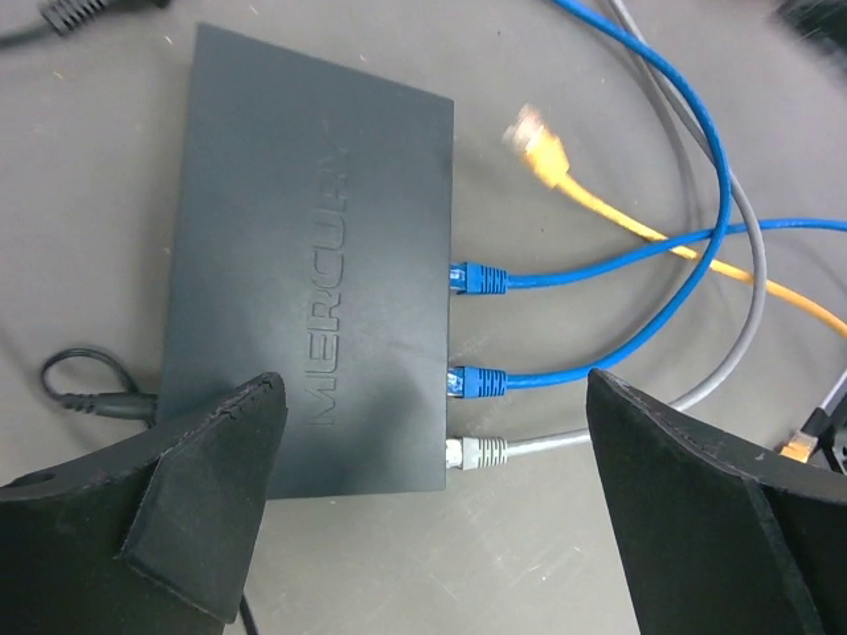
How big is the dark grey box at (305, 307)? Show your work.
True span ~ 15.6 cm
Opposite edges: (300, 494), (312, 58)
Span in the image = sqrt((312 - 300)**2 + (494 - 58)**2) = 436 px
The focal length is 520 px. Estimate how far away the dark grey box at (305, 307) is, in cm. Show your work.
Distance from the camera = focal length * true span / span in the image = 520 * 15.6 / 436 = 18.6 cm
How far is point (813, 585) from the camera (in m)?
0.060
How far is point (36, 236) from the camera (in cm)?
16.8
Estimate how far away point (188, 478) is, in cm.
9.4
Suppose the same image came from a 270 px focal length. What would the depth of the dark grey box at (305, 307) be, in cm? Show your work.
Distance from the camera = focal length * true span / span in the image = 270 * 15.6 / 436 = 9.7 cm
